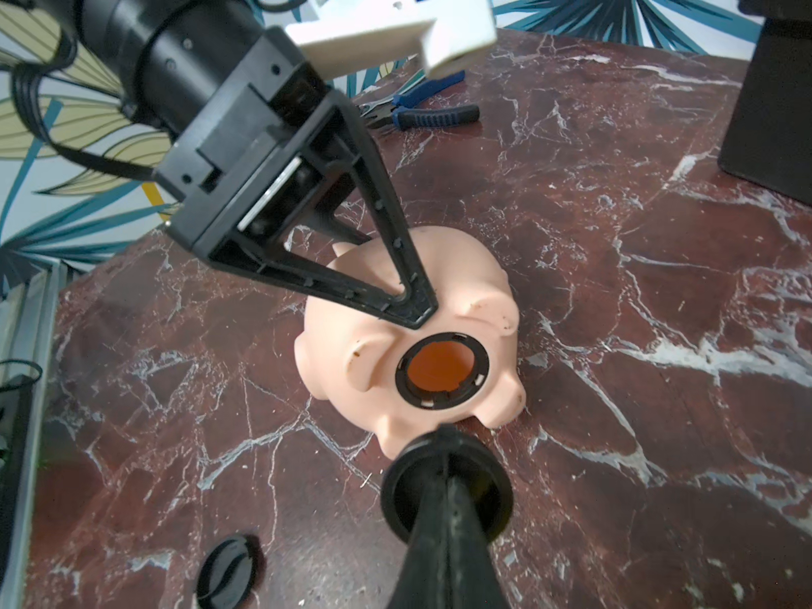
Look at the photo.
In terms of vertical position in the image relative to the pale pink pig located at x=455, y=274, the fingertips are further down.
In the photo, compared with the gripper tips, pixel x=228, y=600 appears lower.
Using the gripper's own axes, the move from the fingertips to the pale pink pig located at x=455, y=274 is 0.1 in right, 1.2 in up and 3.0 in forward.
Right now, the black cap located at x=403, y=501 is 0.5 in from the gripper tips.
